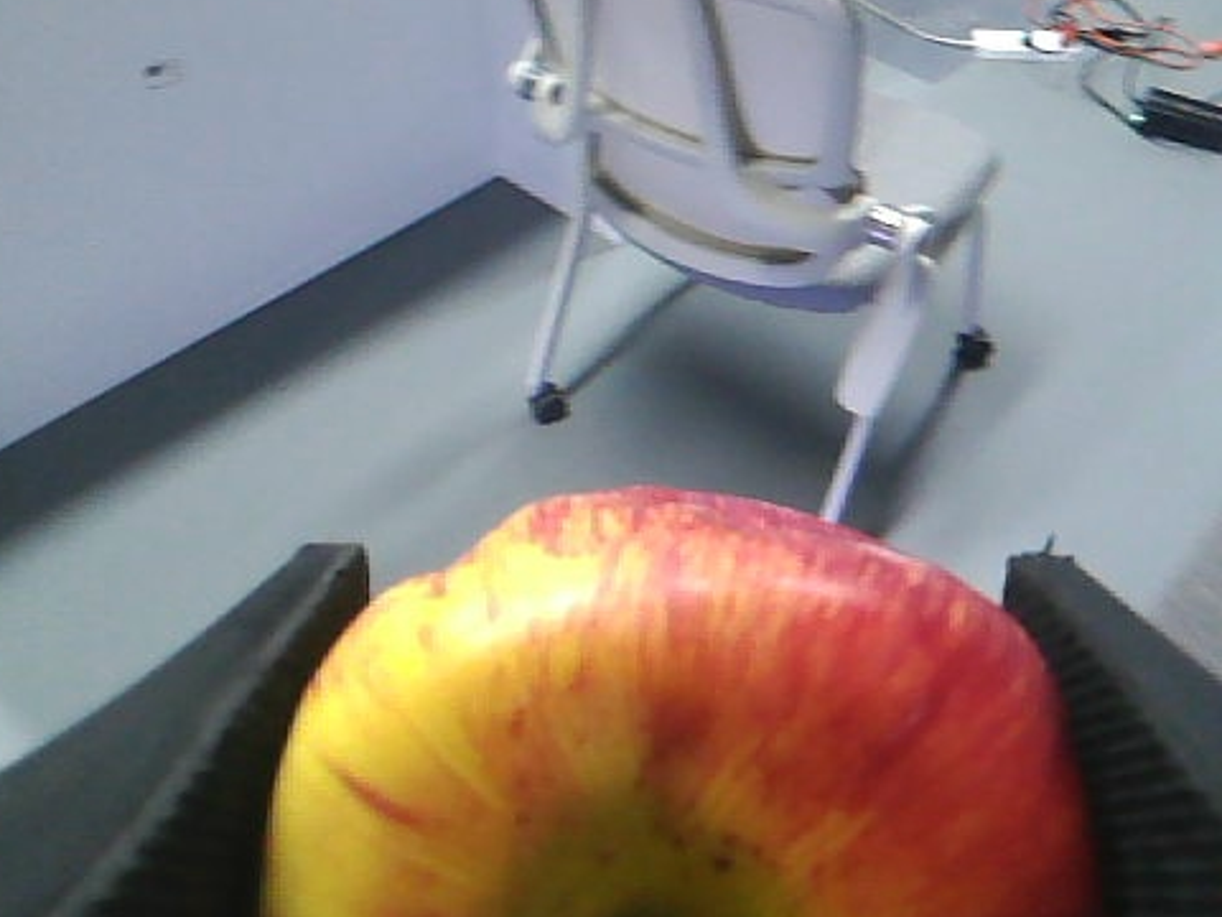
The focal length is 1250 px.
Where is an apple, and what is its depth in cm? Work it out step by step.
Location: (686, 734)
Endpoints: (294, 732), (1062, 732)
Span in pixels = 1062 − 294 = 768 px
Actual span ≈ 5.9 cm
Distance from the camera = focal length × actual span ÷ span in pixels = 1250 × 5.9 ÷ 768 = 9.6 cm
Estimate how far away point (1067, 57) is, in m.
2.612
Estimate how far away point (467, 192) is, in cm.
228.3
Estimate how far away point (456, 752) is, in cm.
9.0
